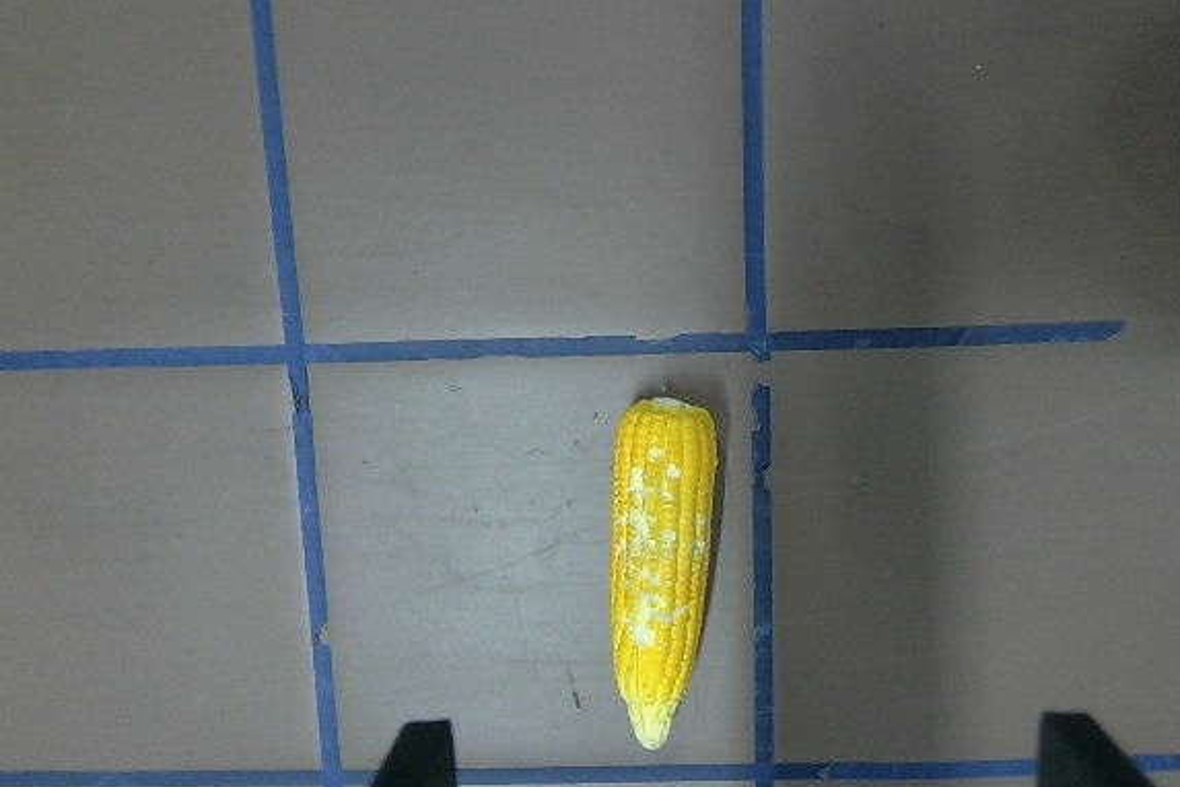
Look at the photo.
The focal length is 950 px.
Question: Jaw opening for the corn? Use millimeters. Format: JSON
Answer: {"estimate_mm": 46}

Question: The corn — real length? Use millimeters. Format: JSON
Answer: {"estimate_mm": 174}

